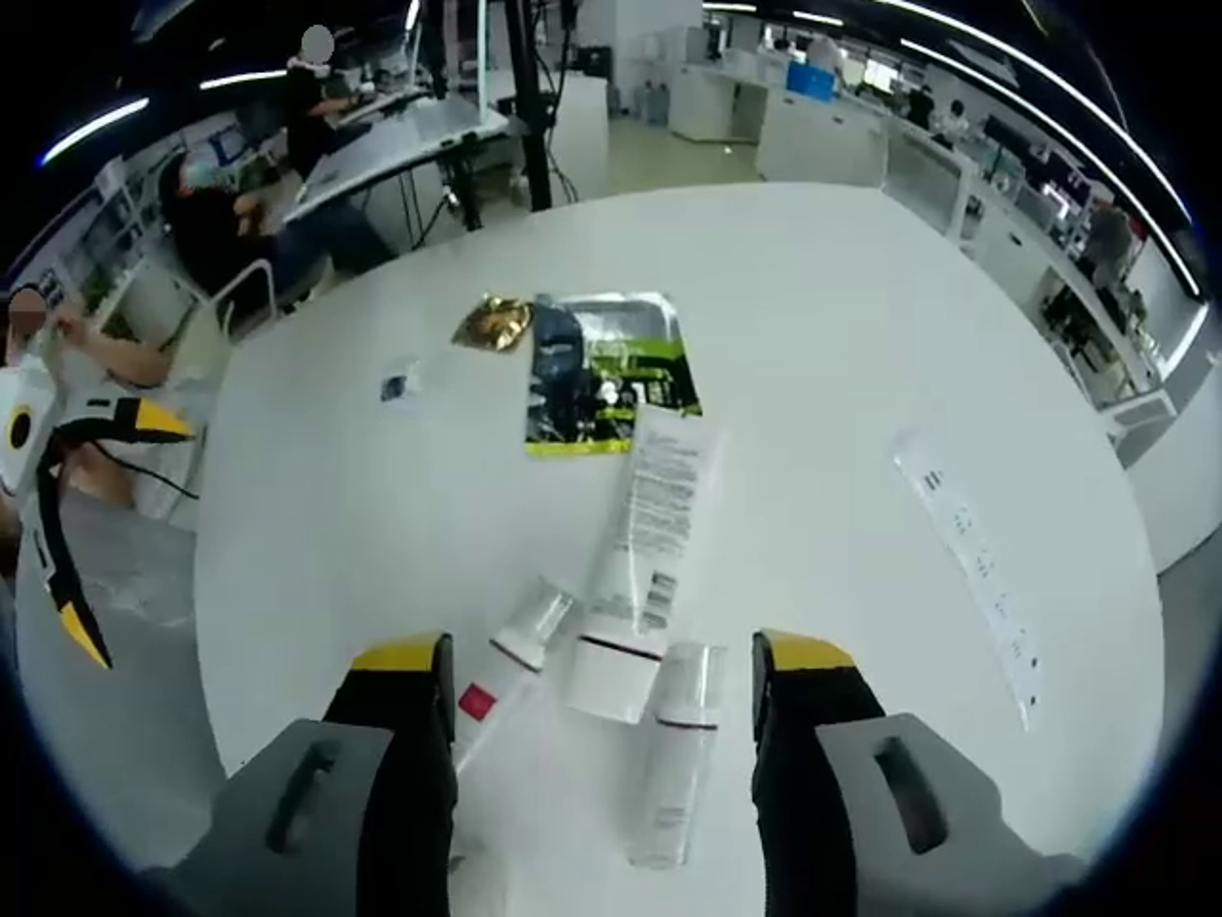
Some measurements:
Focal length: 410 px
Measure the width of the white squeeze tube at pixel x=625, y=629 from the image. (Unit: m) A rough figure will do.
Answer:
approximately 0.04 meters
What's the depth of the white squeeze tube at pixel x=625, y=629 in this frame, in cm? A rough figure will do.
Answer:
approximately 17 centimeters
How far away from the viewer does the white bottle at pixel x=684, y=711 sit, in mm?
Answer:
approximately 155 millimeters
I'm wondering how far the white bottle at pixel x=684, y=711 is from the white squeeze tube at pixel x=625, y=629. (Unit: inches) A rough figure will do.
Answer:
approximately 2 inches
